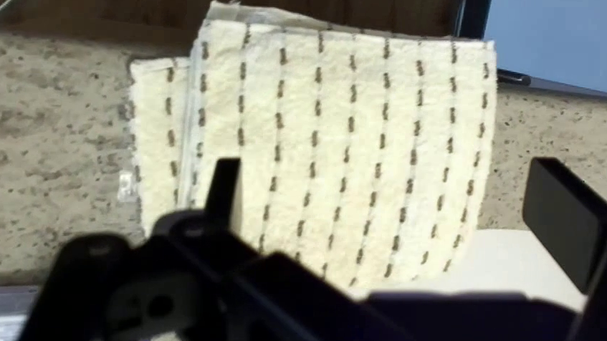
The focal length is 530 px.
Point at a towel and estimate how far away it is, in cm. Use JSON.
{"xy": [350, 111], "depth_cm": 31.4}
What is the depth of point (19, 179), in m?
0.29
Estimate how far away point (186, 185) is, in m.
0.31
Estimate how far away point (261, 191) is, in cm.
31.5
